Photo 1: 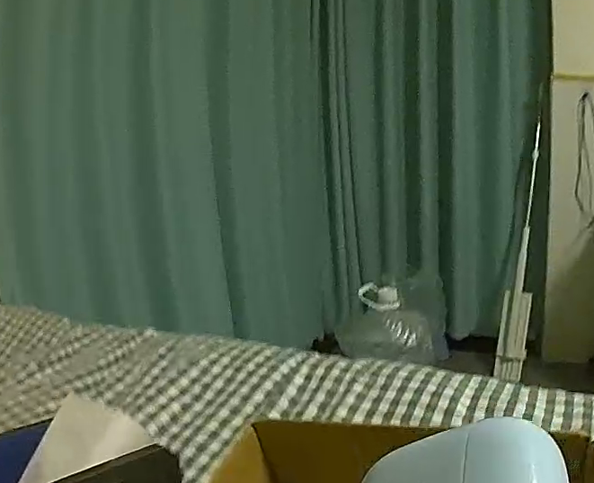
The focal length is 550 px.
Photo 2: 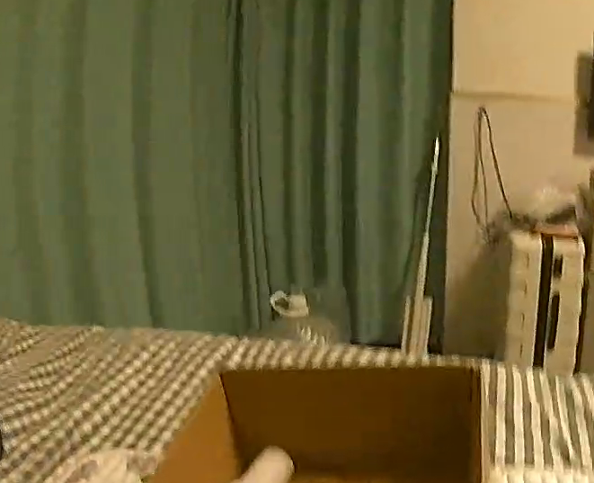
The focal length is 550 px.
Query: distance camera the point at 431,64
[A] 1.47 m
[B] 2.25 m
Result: [B]
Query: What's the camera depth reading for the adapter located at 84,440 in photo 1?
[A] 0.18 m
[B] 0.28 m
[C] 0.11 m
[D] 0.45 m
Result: [A]
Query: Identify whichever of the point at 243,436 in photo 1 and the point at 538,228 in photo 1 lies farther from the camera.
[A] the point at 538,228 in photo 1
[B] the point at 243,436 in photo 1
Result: [A]
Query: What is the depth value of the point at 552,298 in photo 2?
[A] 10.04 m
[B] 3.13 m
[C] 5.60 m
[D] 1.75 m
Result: [D]
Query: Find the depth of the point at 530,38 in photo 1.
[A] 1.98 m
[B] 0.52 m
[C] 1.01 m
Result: [A]
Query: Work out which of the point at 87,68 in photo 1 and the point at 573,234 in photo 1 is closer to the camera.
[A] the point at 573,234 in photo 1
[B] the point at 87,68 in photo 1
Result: [B]
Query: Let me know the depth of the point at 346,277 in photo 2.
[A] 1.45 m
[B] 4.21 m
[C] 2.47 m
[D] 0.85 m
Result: [C]
